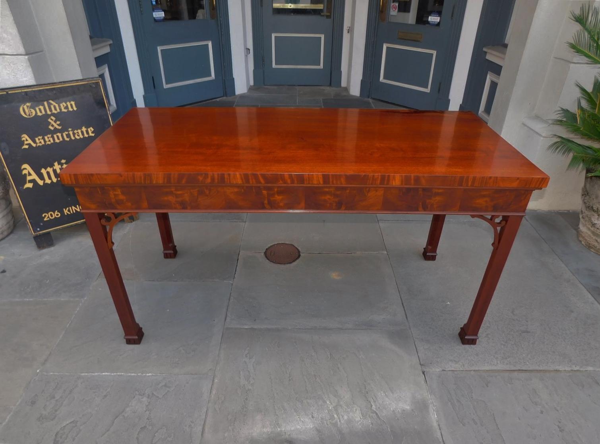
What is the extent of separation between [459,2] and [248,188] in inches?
156

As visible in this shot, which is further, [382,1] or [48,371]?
[382,1]

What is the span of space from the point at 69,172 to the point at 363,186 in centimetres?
107

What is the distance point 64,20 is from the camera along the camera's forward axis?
8.59ft

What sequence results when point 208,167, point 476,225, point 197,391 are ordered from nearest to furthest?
point 208,167
point 197,391
point 476,225

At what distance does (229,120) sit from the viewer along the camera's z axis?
197 cm

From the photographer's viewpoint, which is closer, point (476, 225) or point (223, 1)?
point (476, 225)

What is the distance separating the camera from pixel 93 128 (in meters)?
2.58

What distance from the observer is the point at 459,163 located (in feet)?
5.05

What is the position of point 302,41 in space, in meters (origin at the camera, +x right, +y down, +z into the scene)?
(0.04, -2.63, 5.74)

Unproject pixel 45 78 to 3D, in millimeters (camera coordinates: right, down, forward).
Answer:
(-1688, -954, 2613)

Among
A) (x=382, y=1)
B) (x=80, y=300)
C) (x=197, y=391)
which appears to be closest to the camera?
(x=197, y=391)

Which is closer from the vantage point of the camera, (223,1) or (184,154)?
(184,154)

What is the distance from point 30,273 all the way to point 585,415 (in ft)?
10.0

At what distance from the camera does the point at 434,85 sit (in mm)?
4781

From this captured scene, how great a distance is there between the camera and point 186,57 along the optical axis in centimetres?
497

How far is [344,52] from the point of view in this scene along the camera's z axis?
5.78m

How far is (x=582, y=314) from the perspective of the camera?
220cm

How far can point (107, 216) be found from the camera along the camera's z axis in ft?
5.51

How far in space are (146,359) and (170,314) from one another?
311 mm

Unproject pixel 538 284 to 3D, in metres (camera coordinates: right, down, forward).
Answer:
(1.46, 0.38, 2.41)

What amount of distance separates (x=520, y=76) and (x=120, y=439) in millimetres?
3316

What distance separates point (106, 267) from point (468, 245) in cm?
227
